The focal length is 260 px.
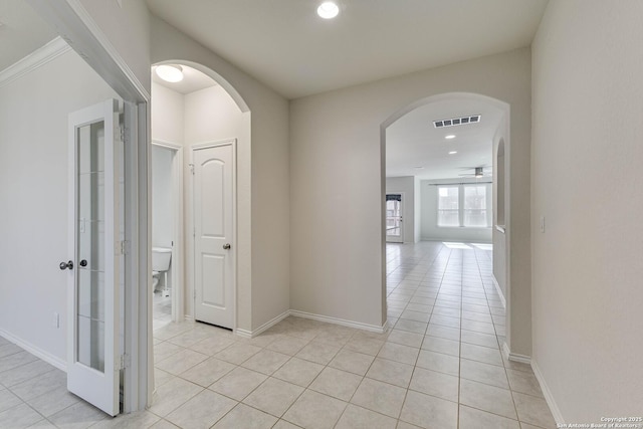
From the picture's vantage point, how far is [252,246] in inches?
115

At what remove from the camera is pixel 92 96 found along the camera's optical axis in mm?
2146

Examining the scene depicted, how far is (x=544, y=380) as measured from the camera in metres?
1.98

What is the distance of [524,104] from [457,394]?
248cm

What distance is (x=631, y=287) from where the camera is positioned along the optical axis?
0.96 meters

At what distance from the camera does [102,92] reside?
6.86 ft

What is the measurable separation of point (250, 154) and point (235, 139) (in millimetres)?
352

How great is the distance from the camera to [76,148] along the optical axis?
2047 mm

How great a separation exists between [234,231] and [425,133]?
13.3 ft

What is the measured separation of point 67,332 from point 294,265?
7.18ft

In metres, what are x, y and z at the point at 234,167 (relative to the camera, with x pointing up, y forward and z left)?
(0.54, 3.05, 1.00)

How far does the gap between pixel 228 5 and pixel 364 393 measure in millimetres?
3006

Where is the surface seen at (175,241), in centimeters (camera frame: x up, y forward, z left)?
(-34, 334, 184)

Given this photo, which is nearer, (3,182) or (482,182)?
(3,182)

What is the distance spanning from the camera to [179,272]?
132 inches

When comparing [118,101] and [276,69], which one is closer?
[118,101]

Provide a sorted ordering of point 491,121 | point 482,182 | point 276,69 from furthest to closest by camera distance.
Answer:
point 482,182, point 491,121, point 276,69

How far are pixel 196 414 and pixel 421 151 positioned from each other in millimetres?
6510

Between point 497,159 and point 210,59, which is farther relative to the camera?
point 497,159

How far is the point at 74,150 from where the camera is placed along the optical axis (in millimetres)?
2053

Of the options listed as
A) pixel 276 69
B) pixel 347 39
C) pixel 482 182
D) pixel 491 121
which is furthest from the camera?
pixel 482 182

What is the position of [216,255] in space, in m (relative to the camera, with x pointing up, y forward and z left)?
(-0.50, 3.20, 1.27)

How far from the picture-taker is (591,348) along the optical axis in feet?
4.12
